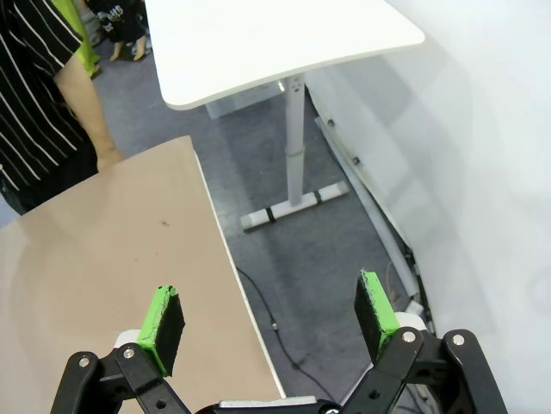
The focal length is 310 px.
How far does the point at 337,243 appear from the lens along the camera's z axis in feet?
4.401

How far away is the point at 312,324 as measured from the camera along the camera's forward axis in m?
1.206

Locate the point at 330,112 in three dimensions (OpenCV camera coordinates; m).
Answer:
(0.276, -0.511, 1.523)

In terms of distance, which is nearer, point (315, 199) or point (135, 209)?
point (135, 209)

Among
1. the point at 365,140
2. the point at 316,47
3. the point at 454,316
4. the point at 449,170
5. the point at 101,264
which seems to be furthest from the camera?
the point at 365,140

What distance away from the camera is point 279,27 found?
604 mm

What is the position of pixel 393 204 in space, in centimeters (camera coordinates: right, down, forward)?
(49.1, -3.3, 124.9)

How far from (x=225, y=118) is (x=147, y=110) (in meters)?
0.525

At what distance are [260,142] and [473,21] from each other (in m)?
1.187

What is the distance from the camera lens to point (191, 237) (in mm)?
418

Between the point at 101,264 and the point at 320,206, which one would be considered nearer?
the point at 101,264

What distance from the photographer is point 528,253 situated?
601 millimetres

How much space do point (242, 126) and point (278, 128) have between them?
0.640 ft

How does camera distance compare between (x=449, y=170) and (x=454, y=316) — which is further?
(x=454, y=316)

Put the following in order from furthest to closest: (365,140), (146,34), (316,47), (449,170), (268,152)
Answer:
(146,34) > (268,152) > (365,140) > (449,170) > (316,47)

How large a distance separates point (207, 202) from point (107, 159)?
0.248m

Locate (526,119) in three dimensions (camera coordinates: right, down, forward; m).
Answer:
(0.546, -0.203, 0.500)

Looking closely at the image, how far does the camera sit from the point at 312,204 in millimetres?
1411

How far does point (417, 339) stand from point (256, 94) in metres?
1.722

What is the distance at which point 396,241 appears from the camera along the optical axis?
128.0 centimetres

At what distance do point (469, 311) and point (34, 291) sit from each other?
4.010 ft

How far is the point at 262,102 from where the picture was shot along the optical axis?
169.4 cm

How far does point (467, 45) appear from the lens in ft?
1.897
